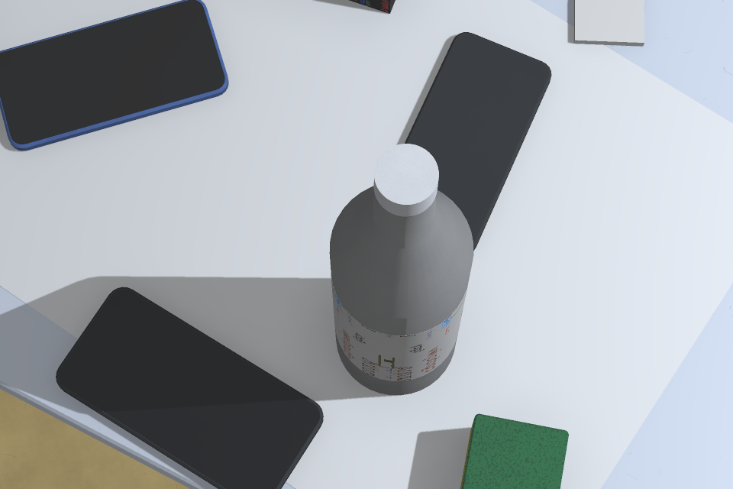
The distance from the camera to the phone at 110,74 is 110.3 cm.
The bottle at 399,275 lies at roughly 84.3 cm from the camera.
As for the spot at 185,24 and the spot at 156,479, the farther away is the spot at 156,479.
